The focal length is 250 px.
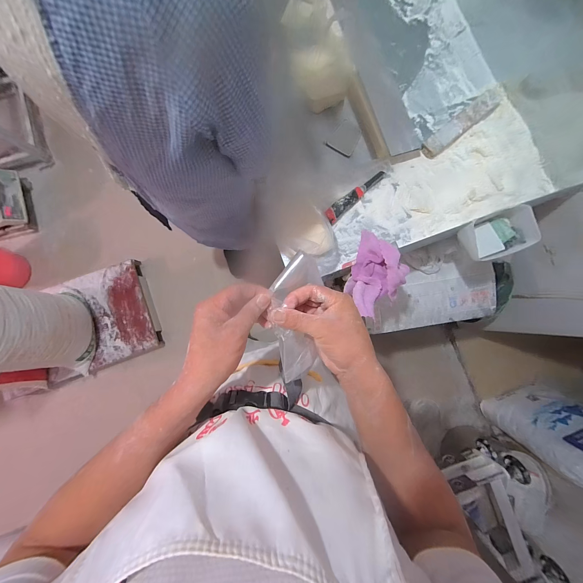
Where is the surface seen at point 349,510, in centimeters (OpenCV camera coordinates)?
(4.9, 18.3, 20.9)

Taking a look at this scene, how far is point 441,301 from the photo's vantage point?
2.806 ft

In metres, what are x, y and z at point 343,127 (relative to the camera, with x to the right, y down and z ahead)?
(0.158, -0.496, 0.760)

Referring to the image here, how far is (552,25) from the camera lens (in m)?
0.652

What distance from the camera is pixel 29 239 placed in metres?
1.627

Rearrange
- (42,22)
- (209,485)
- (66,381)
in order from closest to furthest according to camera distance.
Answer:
(209,485) → (42,22) → (66,381)

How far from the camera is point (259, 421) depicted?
1.006 feet

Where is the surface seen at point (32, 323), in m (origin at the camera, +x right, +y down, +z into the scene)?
(-1.050, 0.132, 1.015)

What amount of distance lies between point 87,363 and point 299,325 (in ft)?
5.221

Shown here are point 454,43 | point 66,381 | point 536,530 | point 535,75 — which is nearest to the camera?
point 535,75

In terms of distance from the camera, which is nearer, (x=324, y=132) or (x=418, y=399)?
(x=324, y=132)

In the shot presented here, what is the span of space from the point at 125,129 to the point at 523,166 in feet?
3.220

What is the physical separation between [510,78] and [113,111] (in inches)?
43.64

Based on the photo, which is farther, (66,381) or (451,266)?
(66,381)

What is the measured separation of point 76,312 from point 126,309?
0.219 meters

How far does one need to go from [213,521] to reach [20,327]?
127.8 centimetres

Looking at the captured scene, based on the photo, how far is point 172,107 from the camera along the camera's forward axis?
11.49 inches

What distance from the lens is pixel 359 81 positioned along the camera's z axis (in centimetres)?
71.5

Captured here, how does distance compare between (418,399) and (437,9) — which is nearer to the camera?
(437,9)

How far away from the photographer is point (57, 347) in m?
1.137

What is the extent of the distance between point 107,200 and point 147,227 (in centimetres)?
28.7

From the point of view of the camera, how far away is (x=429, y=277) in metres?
0.837

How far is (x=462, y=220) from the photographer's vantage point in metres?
0.720
